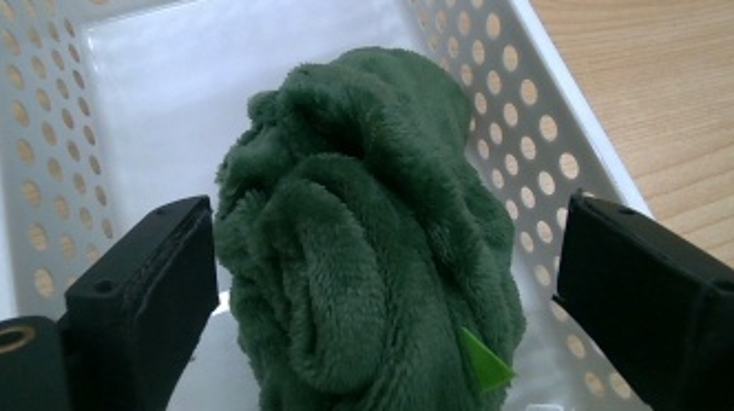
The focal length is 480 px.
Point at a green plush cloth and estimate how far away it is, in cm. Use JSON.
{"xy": [368, 286], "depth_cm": 10.2}
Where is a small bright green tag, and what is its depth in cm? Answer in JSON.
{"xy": [483, 361], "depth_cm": 11.7}
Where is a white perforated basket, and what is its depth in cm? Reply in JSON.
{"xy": [18, 140], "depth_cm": 14.4}
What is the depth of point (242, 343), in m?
0.15
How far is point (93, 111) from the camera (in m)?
0.21
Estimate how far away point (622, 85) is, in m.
0.23
